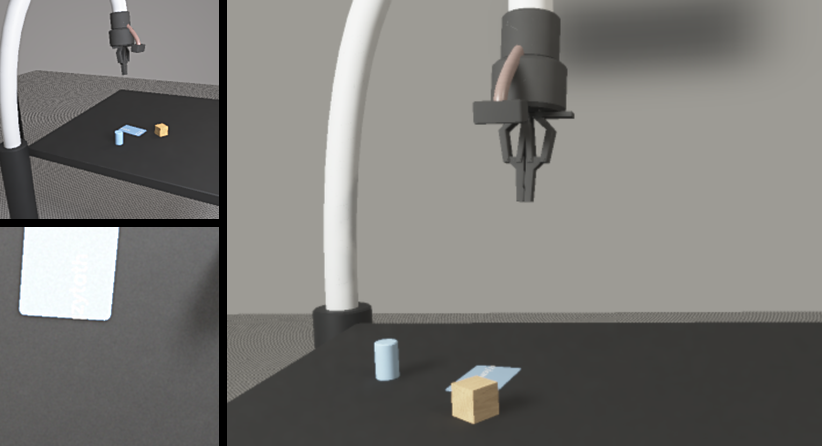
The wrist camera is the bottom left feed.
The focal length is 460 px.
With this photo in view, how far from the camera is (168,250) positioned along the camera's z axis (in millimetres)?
276

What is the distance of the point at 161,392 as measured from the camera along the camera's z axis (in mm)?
293

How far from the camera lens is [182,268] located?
0.917 feet

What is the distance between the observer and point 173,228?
0.897 feet

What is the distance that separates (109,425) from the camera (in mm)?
291
